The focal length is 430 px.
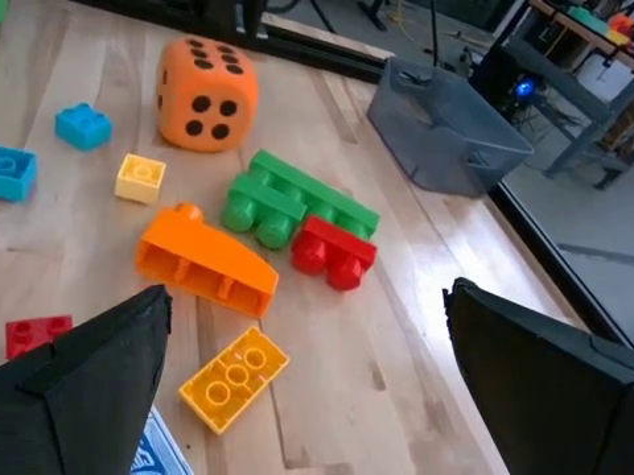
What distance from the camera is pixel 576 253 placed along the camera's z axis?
2634 mm

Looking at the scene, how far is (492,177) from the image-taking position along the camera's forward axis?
550 millimetres

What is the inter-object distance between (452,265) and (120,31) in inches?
18.97

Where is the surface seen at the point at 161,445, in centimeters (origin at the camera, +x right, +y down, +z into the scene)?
(-7.6, 10.2, 20.4)

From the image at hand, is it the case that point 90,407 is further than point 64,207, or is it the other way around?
point 64,207

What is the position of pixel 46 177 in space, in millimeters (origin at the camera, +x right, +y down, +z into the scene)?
(-206, -46, 308)

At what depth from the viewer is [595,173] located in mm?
3751

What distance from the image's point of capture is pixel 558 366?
74mm

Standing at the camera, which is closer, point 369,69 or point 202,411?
point 202,411

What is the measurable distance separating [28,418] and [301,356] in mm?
254

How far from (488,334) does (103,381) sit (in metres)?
0.07

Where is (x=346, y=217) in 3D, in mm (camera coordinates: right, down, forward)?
(25, -18, 382)

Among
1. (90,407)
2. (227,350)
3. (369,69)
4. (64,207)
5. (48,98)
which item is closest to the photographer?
(90,407)

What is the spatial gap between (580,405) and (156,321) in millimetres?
79

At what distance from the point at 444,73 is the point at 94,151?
50.8 cm

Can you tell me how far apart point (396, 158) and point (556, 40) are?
371.9cm

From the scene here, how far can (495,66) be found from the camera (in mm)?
3451

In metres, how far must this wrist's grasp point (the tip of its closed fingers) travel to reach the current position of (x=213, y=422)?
0.14

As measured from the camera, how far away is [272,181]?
1.250 ft

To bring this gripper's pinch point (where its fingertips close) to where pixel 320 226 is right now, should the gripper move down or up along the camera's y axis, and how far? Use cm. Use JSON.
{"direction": "up", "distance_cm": 2.7}

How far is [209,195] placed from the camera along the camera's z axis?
0.37m

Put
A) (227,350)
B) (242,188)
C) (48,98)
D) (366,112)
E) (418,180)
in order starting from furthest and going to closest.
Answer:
(366,112) > (418,180) > (48,98) > (242,188) > (227,350)

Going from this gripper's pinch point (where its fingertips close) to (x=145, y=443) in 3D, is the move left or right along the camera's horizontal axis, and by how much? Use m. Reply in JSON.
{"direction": "left", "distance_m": 0.083}

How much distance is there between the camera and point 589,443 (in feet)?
0.23

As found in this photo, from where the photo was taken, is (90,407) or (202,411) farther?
(202,411)

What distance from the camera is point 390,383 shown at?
0.31 metres

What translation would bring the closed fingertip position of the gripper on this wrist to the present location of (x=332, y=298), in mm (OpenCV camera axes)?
(11, 31, 236)
